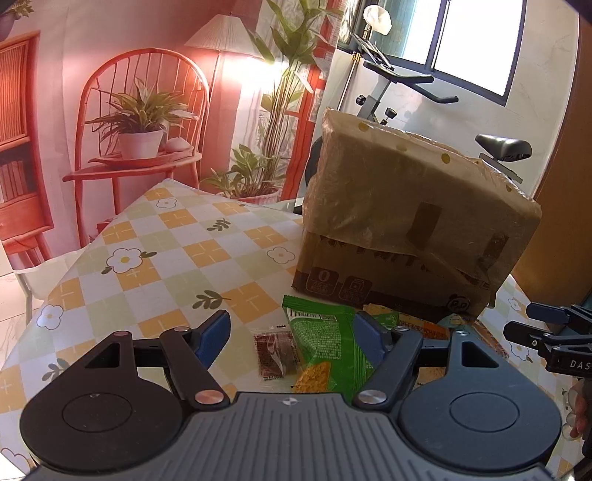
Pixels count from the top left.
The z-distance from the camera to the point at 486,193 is 24.0 cm.
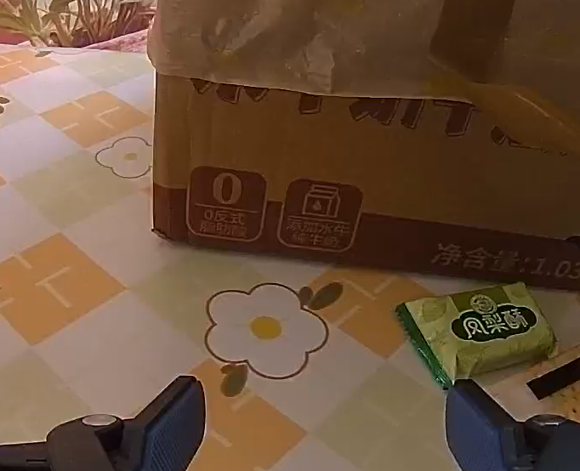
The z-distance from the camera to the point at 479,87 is 24.9 cm.
